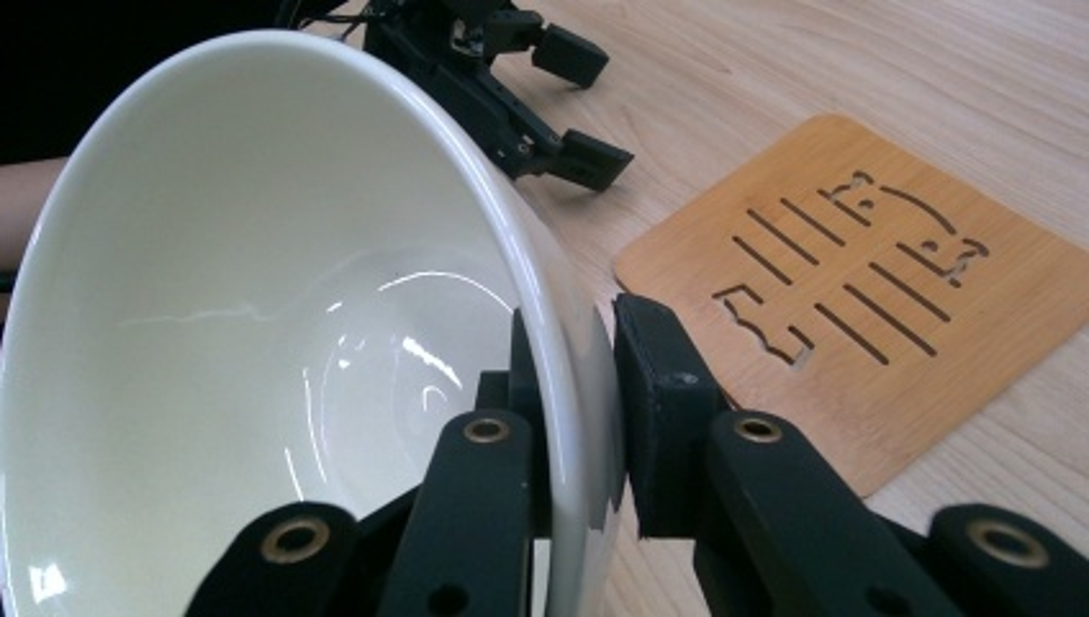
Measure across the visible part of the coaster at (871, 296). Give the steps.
Real size ~ 14.3 cm
Edge pixels: (763, 154), (970, 413)
Size in pixels = sqrt((970 - 763)**2 + (413 - 154)**2) = 332 px
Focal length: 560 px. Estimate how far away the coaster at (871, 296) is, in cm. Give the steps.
Depth = focal length * real size / size in pixels = 560 * 14.3 / 332 = 24.1 cm
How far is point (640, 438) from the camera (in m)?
0.081
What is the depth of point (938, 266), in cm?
22.3
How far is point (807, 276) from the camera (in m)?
0.235
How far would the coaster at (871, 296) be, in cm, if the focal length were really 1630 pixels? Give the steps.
Depth = focal length * real size / size in pixels = 1630 * 14.3 / 332 = 70.2 cm
